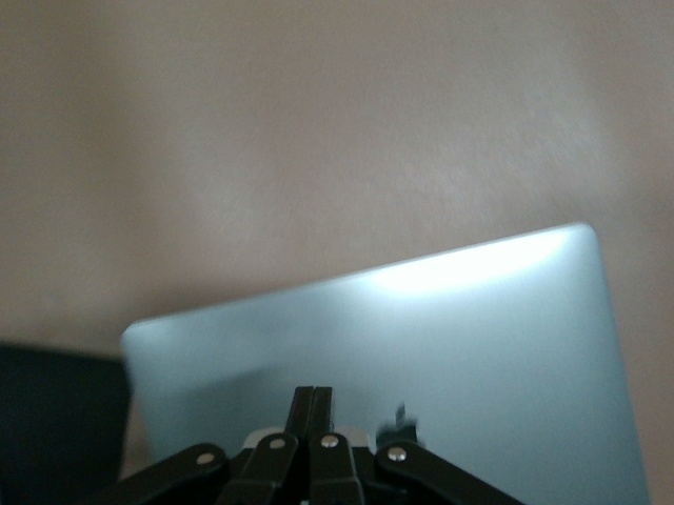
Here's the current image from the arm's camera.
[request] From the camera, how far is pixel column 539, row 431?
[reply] I'd say 10.3 inches.
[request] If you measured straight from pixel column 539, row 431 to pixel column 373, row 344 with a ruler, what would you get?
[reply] Around 4.8 inches.
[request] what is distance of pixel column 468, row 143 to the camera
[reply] 10.3 inches from the camera.
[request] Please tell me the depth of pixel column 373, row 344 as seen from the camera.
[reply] It's about 10.1 inches away.
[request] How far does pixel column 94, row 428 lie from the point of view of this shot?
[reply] The depth is 10.2 inches.
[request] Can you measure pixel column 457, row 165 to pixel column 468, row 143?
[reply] Roughly 0.6 inches.
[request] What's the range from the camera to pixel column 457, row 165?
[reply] Roughly 10.3 inches.
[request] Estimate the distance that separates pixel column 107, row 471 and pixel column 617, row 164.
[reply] It's about 15.2 inches.
